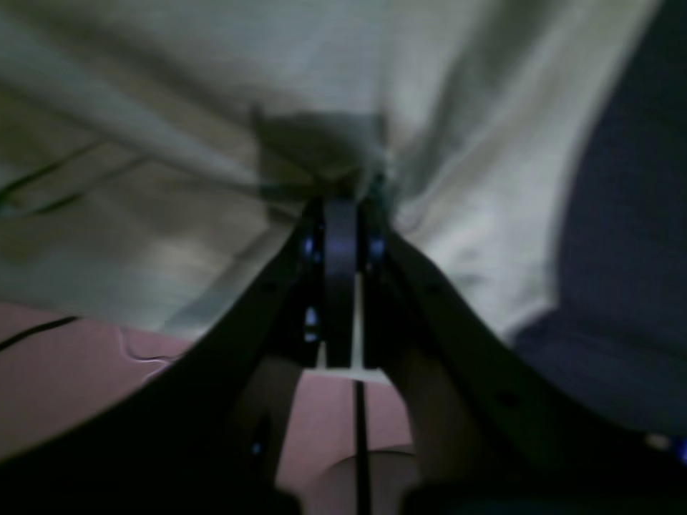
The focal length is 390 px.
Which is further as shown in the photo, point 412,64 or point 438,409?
point 412,64

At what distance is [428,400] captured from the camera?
0.074 meters

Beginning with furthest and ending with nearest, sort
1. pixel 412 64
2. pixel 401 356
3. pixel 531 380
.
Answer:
pixel 412 64, pixel 401 356, pixel 531 380

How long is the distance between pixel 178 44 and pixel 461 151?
3.52 inches

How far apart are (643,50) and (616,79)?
10mm

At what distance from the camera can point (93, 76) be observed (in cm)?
11.6

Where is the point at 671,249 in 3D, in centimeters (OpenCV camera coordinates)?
(13.1, -0.3, 15.4)

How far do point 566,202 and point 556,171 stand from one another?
0.051ft

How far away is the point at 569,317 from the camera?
168 mm

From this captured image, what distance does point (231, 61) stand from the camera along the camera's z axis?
0.115 metres

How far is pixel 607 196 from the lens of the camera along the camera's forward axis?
142 millimetres

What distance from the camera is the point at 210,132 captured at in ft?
0.412

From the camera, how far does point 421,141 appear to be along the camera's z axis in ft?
0.397

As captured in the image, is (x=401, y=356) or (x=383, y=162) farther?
(x=383, y=162)

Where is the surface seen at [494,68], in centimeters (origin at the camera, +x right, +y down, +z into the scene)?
(4.6, -5.7, 11.8)

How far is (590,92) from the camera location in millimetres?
124

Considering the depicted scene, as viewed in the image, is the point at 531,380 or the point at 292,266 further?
the point at 292,266

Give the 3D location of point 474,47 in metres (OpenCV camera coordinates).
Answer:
(0.039, -0.062, 0.116)

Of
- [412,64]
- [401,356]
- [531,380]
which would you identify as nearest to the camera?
[531,380]

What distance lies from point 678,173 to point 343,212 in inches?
5.09

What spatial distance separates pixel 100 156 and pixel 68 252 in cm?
4.1

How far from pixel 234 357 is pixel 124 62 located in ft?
0.326

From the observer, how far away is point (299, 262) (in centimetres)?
9.0
